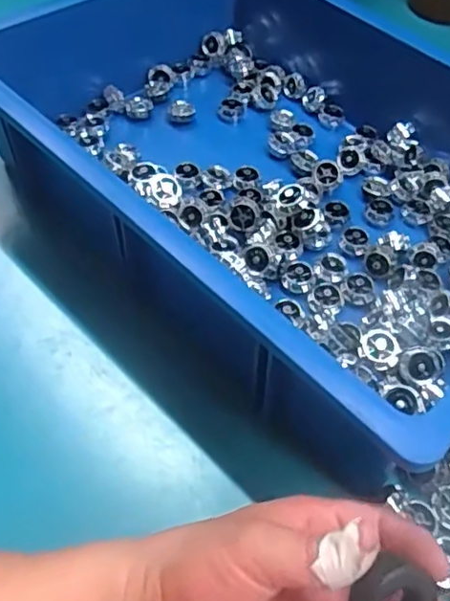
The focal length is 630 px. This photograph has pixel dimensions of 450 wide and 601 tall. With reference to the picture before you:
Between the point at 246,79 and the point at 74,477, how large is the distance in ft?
1.360

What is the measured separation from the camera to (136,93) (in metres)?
0.616

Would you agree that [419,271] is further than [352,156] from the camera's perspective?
No

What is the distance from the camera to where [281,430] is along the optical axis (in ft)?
1.290

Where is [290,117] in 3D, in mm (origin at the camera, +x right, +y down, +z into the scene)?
(63, -177, 587)

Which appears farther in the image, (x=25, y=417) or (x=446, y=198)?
(x=446, y=198)

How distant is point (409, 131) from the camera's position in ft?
1.776

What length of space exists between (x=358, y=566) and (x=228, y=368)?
174 millimetres

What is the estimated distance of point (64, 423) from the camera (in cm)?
42.1

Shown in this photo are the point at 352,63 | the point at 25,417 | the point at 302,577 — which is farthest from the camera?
the point at 352,63

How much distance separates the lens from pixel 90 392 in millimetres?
433

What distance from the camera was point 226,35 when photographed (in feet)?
2.125

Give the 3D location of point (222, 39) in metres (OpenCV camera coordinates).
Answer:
(-0.003, -0.277, 0.646)

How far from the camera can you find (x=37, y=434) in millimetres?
417

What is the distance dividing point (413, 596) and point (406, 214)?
0.323 m

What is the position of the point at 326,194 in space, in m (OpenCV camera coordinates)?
(0.086, -0.090, 0.522)

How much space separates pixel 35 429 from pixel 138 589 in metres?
0.150

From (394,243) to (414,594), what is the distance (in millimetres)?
268

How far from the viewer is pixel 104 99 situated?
0.596 metres

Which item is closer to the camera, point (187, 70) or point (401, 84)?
point (401, 84)

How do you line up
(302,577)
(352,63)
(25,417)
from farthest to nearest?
1. (352,63)
2. (25,417)
3. (302,577)

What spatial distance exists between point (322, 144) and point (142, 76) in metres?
0.201

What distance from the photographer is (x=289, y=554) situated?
0.279 metres
